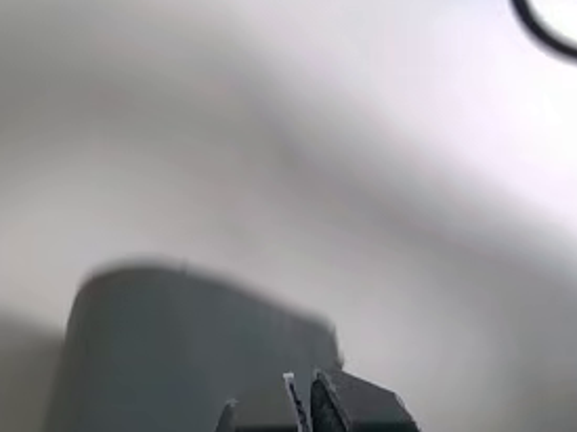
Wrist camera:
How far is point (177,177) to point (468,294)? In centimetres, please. 11.5 cm.
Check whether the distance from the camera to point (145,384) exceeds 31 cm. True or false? False.
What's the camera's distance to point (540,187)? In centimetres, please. 38.9 cm.
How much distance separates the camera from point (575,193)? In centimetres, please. 40.9 cm.
